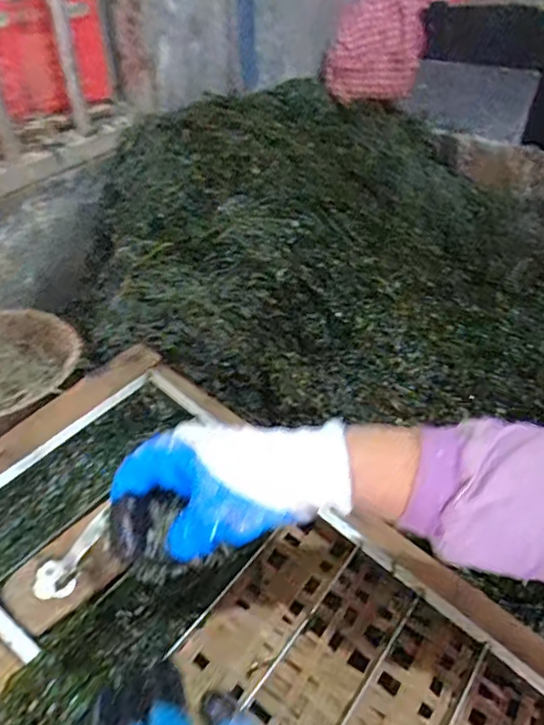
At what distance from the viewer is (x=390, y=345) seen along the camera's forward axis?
2.113ft

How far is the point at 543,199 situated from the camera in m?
1.056

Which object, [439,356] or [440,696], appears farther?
[439,356]

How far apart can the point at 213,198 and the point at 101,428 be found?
339 millimetres

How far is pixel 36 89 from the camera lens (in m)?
0.749

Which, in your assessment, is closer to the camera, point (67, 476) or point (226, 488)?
point (226, 488)

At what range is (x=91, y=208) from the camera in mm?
821

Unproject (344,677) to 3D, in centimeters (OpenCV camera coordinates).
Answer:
(5.6, 24.4, 44.0)

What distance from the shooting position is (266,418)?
2.120 ft

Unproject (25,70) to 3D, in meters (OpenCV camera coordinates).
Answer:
(-0.313, -0.369, 0.734)

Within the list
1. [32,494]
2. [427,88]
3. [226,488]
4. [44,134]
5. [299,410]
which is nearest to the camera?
[226,488]

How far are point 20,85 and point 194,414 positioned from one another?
19.83 inches

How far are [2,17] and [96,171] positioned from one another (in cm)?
20.0

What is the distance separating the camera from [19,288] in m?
0.759

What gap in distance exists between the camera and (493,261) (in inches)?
42.46

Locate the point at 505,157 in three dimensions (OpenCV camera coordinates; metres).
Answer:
(0.436, -0.382, 1.081)

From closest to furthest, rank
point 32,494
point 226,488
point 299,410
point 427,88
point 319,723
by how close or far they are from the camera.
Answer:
1. point 226,488
2. point 319,723
3. point 32,494
4. point 299,410
5. point 427,88

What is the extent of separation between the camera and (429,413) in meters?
0.620

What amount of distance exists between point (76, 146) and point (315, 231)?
0.349 m

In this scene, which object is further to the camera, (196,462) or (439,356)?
(439,356)

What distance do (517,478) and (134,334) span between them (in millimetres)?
452

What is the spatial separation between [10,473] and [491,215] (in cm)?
92.8

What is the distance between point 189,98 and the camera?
0.927m
